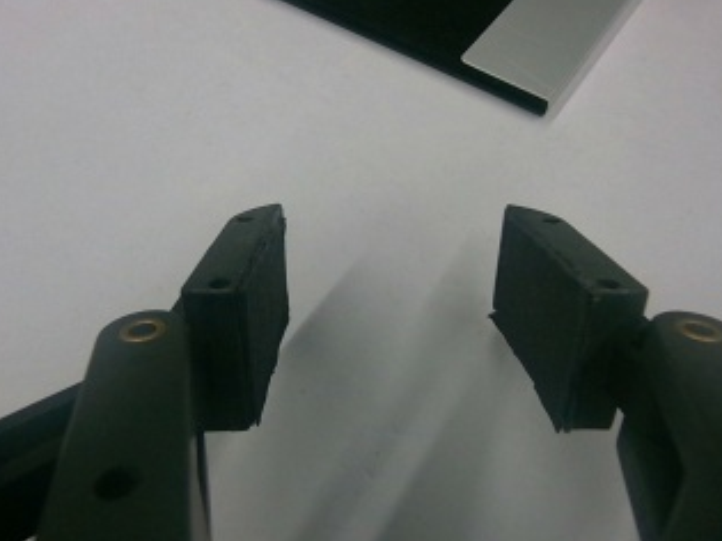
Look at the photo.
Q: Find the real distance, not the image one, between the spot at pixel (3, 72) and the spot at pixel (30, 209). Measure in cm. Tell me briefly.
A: They're about 6.2 centimetres apart.
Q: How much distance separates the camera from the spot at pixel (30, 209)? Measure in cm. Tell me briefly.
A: I'd say 13.5 centimetres.
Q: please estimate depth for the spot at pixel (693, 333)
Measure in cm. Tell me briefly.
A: Its depth is about 7.0 centimetres.
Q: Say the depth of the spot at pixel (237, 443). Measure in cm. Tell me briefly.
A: The spot at pixel (237, 443) sits about 10.3 centimetres away.
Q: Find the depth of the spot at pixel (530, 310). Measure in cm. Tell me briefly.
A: Roughly 8.9 centimetres from the viewpoint.
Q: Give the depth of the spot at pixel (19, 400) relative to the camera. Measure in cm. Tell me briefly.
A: Around 10.9 centimetres.
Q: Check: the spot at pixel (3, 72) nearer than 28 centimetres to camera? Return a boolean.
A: true
